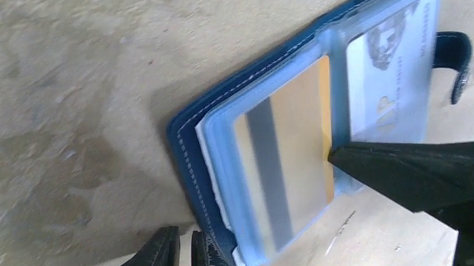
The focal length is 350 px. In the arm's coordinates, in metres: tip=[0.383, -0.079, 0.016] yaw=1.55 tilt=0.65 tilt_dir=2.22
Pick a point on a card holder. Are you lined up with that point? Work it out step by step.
Card holder: pixel (332, 92)
Spot straight below the gripper: (177, 228)
Offset right in the picture ≈ 0.074 m
Offset up in the picture ≈ 0.054 m
Picture right, in the arm's axes = (cos(yaw), sin(yaw)) = (cos(1.55), sin(1.55)) = (0.021, 1.000)
Picture up, in the arm's axes = (-sin(yaw), cos(yaw)) = (-1.000, 0.021)
Move = offset right * picture right + offset up * picture up = 0.074 * (0.021, 1.000) + 0.054 * (-1.000, 0.021) = (-0.052, 0.075) m
Goal = tip + move = (0.383, -0.079) + (-0.052, 0.075) = (0.331, -0.004) m
Length of the move = sqrt((-0.052)^2 + 0.075^2) = 0.091 m
Lined up (within 0.02 m)? 0.091 >= 0.02, so no
